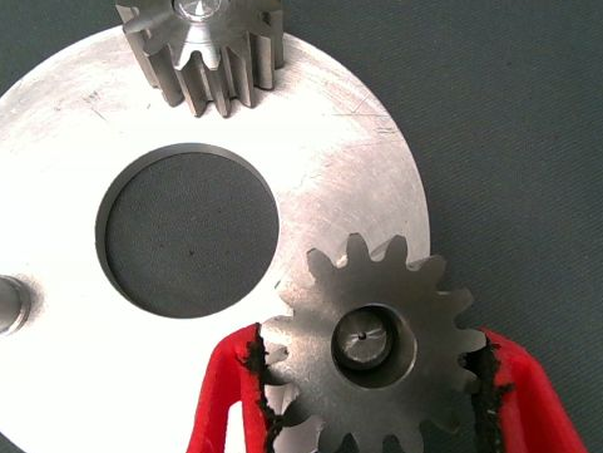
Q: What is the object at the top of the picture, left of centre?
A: It is a metal gear.
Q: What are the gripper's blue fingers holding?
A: The fingers are red, not blue; they hold a gear.
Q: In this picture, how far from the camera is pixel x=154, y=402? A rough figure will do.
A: 123 millimetres
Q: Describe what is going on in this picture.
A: A gripper with red fingers is holding a metal gear over a pin on a round silver plate. Another gear sits on the plate, which also has a big round hole and another metal post. The plate rests on a dark surface.
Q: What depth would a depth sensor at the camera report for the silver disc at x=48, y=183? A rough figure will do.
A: 135 millimetres
